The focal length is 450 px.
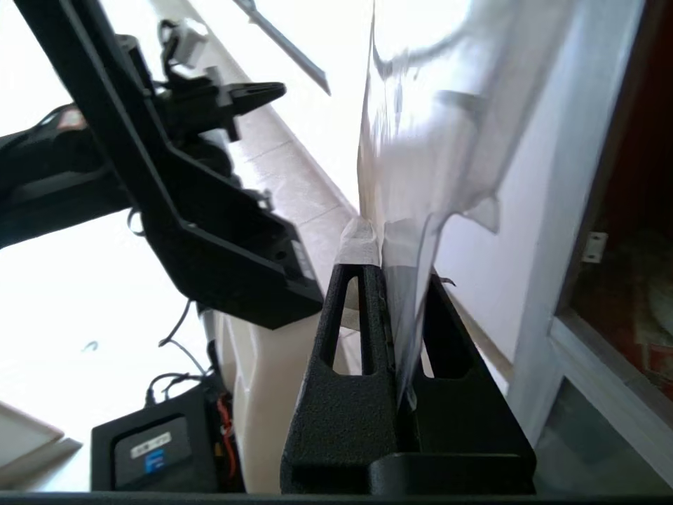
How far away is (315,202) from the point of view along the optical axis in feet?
7.03

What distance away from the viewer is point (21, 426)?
1.27 m

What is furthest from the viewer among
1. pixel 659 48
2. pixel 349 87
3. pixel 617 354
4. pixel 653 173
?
pixel 349 87

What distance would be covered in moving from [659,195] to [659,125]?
83 millimetres

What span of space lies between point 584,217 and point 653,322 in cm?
18.5

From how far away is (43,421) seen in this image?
1.29 meters

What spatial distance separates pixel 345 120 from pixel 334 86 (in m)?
0.11

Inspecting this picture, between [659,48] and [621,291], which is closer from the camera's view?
[659,48]

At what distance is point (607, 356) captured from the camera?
425mm

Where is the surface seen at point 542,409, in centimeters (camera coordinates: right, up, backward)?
(27.3, -20.8, -59.7)

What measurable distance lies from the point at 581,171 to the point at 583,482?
49.1 centimetres

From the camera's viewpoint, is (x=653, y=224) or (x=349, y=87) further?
(x=349, y=87)

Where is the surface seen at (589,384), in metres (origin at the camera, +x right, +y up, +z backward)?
(0.258, -0.134, -0.458)

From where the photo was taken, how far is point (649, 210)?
37.7cm

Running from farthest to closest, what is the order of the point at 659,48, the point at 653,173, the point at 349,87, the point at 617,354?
the point at 349,87, the point at 617,354, the point at 653,173, the point at 659,48

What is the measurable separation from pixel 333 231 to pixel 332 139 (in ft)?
1.36

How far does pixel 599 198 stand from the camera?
0.33 m

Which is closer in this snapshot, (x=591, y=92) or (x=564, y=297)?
(x=591, y=92)

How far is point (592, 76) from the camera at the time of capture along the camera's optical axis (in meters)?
0.27

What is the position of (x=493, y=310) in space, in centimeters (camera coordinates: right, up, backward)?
(38.3, -14.2, -111.1)

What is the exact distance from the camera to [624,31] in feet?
0.79

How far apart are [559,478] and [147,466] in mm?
578

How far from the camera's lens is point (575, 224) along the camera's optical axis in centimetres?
35.4
